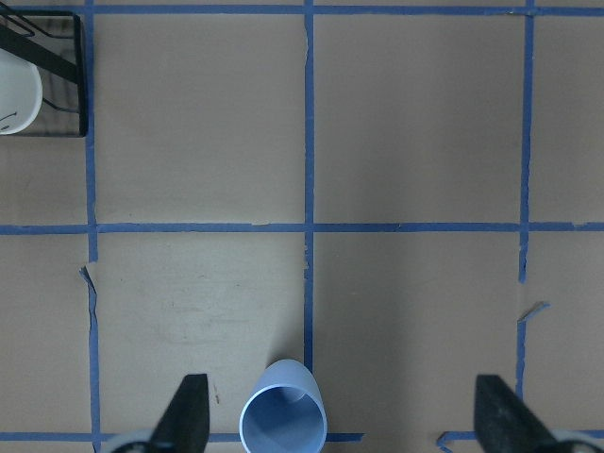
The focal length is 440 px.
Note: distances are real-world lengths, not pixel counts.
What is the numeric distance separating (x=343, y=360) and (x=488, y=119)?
316 millimetres

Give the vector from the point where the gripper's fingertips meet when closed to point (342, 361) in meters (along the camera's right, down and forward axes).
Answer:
(0.029, 0.097, 0.338)

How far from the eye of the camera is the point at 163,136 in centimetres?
48.6

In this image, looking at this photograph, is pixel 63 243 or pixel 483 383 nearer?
pixel 483 383

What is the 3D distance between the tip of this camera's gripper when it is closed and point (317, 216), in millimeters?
337

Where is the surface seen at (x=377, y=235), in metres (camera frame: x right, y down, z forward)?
(0.080, 0.011, 0.492)

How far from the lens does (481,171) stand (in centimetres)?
48.9

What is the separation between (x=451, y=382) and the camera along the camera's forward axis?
0.499 m

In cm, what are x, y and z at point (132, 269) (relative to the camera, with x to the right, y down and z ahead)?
(-19.5, 4.9, 49.2)

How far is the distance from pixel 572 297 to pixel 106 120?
1.842 ft

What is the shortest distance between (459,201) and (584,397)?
27.1 centimetres

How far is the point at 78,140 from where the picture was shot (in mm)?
485

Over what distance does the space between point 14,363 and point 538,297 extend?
60.1 centimetres

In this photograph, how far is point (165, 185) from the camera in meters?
0.488

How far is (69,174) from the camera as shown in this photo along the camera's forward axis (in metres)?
0.486

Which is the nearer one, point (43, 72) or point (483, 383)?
point (483, 383)

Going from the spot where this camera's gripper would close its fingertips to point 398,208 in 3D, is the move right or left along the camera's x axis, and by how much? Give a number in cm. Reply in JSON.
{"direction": "right", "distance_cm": 9.2}

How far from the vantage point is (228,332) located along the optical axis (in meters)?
0.496

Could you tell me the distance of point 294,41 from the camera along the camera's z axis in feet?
1.581

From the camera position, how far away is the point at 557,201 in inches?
19.32

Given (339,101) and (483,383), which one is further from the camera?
(339,101)

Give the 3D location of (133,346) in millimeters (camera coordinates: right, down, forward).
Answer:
(-196, 138, 496)

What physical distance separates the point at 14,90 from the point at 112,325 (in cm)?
26.4

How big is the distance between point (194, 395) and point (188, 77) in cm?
42.4

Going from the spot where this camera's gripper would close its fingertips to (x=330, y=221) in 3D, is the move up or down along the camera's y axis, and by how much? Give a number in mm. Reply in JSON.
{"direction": "up", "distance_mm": 63}
